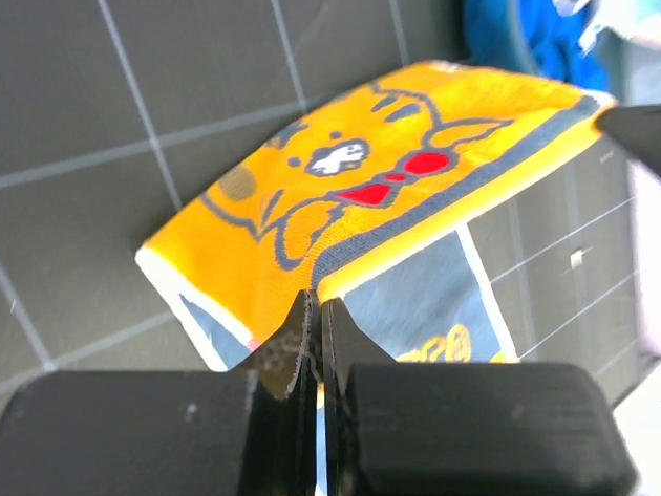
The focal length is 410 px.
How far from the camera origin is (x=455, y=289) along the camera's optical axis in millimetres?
400

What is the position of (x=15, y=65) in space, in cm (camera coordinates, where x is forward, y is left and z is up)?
(22.1, 17.1, 9.9)

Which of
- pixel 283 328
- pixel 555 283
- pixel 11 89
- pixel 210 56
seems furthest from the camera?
pixel 555 283

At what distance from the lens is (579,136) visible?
218 mm

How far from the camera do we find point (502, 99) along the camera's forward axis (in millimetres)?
246

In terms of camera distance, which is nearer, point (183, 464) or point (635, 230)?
point (183, 464)

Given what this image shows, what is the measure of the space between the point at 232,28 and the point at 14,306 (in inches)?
8.60

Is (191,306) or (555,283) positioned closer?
(191,306)

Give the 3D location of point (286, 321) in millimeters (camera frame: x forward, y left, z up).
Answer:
(111, 12, -20)

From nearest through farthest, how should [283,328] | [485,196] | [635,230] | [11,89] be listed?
[283,328], [485,196], [11,89], [635,230]

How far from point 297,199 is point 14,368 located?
19.3 cm

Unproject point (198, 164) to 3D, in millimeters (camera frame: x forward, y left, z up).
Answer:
(274, 88, 56)

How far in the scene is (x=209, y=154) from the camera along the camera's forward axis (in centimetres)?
27.6

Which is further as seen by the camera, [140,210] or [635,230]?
[635,230]

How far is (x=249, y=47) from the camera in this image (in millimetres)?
281

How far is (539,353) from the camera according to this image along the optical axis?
19.25 inches

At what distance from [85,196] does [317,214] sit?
14.8cm

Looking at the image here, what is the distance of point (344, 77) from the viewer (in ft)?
1.046

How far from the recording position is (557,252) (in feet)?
1.581

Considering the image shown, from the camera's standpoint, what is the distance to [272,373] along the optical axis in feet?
0.249

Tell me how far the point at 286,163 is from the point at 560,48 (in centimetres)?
26.2

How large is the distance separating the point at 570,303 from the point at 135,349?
48.8 centimetres

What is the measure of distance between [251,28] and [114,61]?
3.60 inches
